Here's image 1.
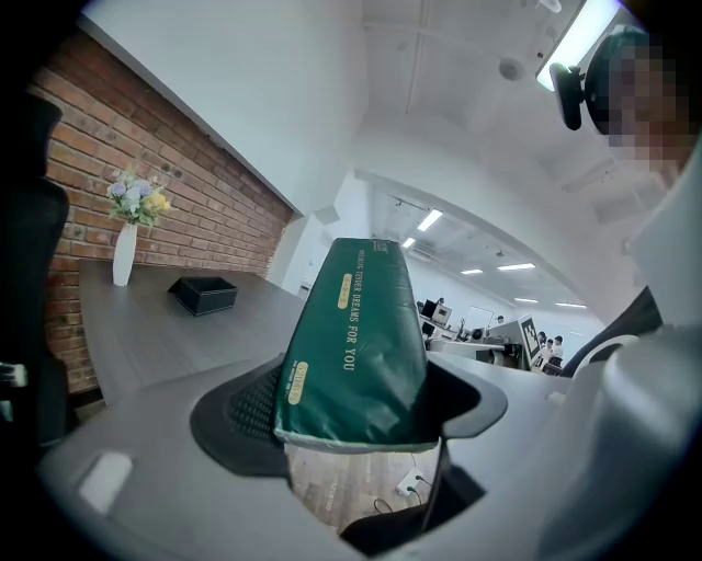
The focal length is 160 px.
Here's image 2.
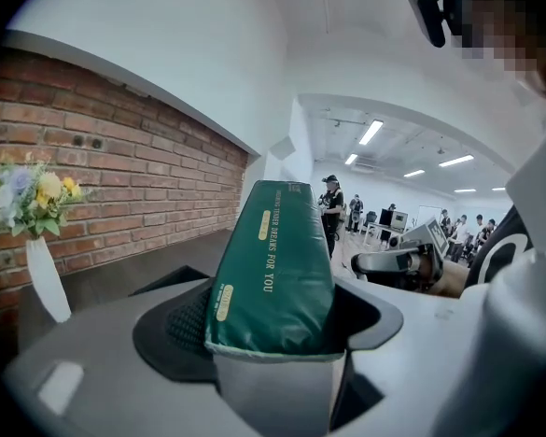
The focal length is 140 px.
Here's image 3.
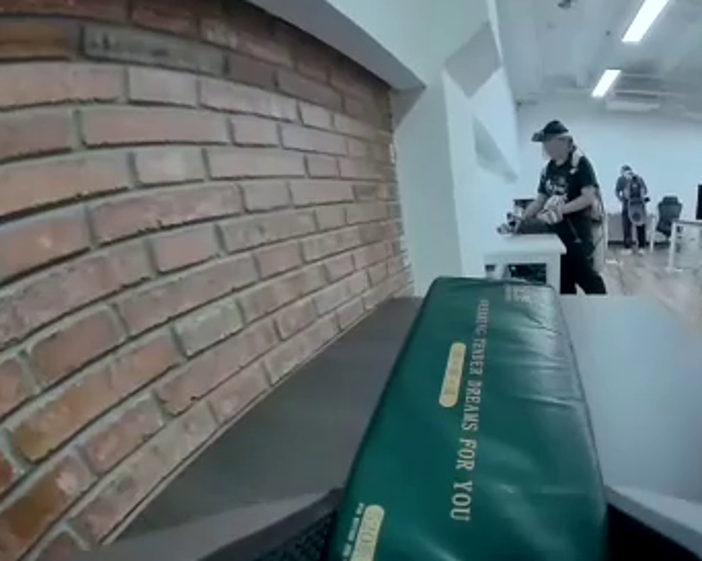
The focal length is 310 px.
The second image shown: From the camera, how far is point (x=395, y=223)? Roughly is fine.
Point (x=395, y=223) sits 2.9 metres from the camera.
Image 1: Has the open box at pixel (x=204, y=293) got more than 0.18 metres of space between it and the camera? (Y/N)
Y
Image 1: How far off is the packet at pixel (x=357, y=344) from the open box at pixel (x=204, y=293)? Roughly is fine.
The distance of the open box at pixel (x=204, y=293) from the packet at pixel (x=357, y=344) is about 0.6 metres.
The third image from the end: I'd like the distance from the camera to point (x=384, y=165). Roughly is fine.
Point (x=384, y=165) has a depth from the camera of 1.5 metres.
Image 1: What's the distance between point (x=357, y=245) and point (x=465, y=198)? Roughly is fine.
The vector from point (x=357, y=245) to point (x=465, y=198) has a length of 1.8 metres.
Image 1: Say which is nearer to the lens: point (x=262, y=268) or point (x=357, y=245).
The nearer to the camera, of point (x=262, y=268) and point (x=357, y=245), is point (x=357, y=245).
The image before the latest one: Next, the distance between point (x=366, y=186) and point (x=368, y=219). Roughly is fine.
The straight-line distance between point (x=366, y=186) and point (x=368, y=219) is 1.2 metres.
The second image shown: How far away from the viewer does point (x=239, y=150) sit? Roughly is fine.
Seen from the camera, point (x=239, y=150) lies at a depth of 1.0 metres.
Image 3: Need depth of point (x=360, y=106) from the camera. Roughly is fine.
The z-distance from the camera to point (x=360, y=106) is 0.9 metres.
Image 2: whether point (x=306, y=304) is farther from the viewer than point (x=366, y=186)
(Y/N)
N
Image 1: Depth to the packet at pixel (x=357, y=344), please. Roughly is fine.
The camera's distance to the packet at pixel (x=357, y=344) comes out to 0.1 metres.
